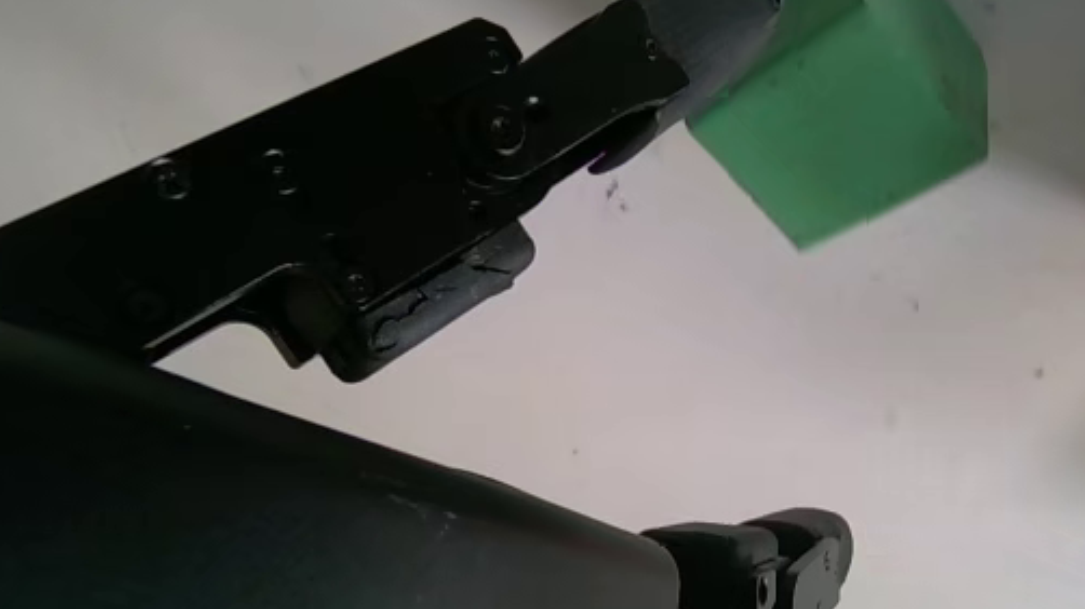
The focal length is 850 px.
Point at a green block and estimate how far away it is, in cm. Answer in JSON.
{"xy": [861, 111], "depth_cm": 18.0}
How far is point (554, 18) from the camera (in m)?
0.239
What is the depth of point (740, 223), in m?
0.268
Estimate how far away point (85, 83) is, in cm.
32.0
